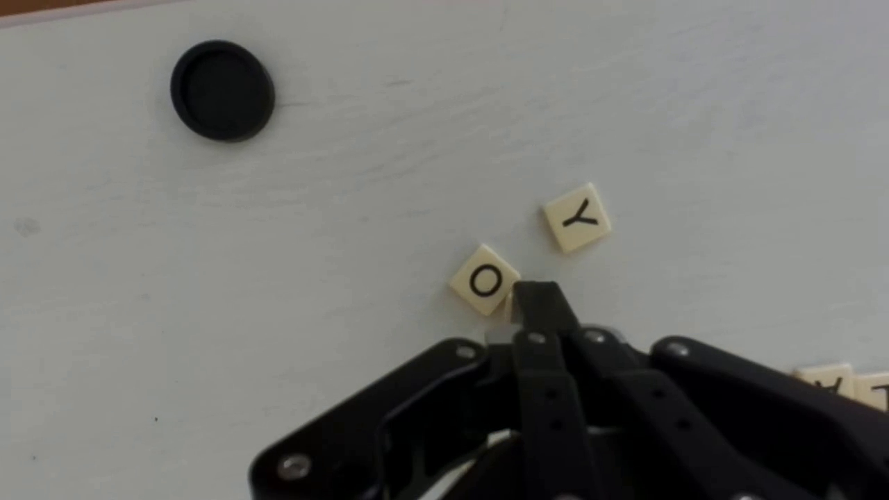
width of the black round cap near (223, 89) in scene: 3.3 cm
